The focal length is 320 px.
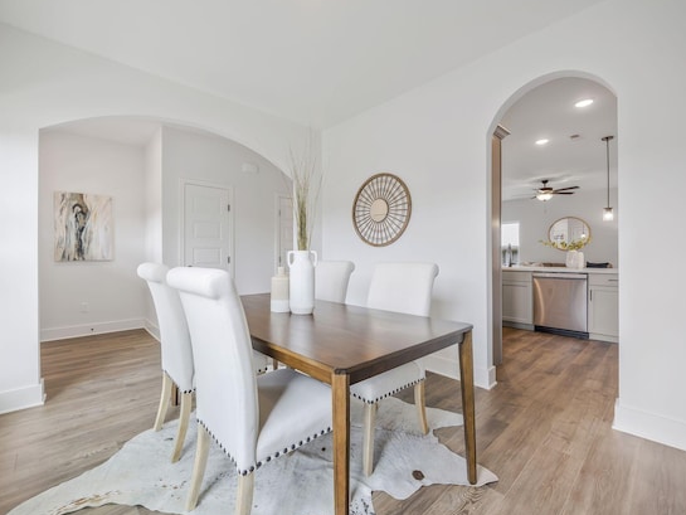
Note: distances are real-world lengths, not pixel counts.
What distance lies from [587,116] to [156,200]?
515cm

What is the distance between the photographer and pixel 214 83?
2.85 meters

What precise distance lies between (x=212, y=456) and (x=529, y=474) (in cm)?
157

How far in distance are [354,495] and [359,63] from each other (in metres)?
2.91

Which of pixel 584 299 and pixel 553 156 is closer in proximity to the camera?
pixel 584 299

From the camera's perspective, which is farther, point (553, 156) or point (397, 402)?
point (553, 156)

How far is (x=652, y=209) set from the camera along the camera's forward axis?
199 centimetres

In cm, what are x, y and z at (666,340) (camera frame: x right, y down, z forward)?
(180, 47, 196)

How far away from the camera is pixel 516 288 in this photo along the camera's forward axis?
4756mm

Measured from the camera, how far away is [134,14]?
6.56ft

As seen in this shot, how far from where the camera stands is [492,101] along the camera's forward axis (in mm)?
2599

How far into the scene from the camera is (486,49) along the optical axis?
2.55 m

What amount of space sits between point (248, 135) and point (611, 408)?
372 centimetres

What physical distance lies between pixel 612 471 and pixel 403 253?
6.61ft

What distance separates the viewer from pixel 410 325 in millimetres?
1620

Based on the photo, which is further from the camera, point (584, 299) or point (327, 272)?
point (584, 299)

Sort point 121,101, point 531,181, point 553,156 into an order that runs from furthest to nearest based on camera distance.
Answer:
1. point 531,181
2. point 553,156
3. point 121,101

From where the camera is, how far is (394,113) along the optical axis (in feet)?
10.7

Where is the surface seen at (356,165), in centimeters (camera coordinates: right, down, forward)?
(14, -103, 364)

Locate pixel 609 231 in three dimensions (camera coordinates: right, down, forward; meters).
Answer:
(5.93, -0.60, 7.70)

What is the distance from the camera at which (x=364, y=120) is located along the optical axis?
3551 millimetres

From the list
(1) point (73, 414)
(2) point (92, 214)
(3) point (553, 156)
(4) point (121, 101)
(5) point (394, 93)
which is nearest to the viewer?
(1) point (73, 414)

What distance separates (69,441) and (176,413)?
0.56 metres
